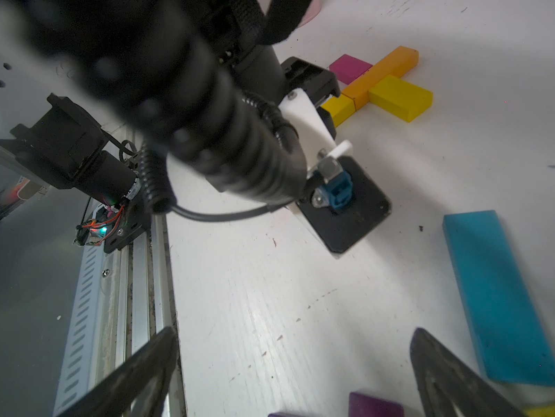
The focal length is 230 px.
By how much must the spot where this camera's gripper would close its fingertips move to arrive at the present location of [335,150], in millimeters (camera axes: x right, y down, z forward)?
(26, -78, 27)

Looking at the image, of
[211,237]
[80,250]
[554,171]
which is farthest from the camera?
[80,250]

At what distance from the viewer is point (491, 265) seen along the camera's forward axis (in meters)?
0.14

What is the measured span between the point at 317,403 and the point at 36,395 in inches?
11.93

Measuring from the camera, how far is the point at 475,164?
0.593 feet

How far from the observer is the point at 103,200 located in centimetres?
35.3

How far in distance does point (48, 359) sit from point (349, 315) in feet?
1.12

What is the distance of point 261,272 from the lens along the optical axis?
215 millimetres

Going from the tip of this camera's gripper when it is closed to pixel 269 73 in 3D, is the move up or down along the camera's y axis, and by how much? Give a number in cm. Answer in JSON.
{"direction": "up", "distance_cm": 12.8}

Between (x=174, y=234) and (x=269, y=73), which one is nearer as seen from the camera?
(x=269, y=73)

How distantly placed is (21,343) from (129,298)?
0.17m

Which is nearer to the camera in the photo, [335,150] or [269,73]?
[335,150]

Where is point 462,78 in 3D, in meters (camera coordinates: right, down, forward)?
(0.189, -0.123, 0.229)

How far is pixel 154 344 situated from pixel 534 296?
199mm

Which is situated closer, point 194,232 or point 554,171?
point 554,171

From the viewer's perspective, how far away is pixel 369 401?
135 mm

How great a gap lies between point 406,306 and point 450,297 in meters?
0.03

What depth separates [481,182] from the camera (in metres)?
0.17

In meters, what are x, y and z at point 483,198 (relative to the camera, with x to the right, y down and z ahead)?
(0.152, -0.006, 0.166)

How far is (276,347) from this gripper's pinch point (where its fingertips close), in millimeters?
95

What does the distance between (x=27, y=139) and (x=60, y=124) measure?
0.118 ft

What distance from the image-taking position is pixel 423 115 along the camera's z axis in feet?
0.74

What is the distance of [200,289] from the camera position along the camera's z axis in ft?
0.78

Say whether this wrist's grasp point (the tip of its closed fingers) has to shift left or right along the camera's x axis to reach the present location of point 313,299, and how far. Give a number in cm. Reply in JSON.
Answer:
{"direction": "right", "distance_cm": 2.4}

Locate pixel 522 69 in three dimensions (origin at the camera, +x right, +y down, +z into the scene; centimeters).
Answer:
(22.8, -12.0, 20.5)

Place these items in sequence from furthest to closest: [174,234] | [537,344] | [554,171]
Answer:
[174,234] → [554,171] → [537,344]

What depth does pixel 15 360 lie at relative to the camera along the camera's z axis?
0.30 metres
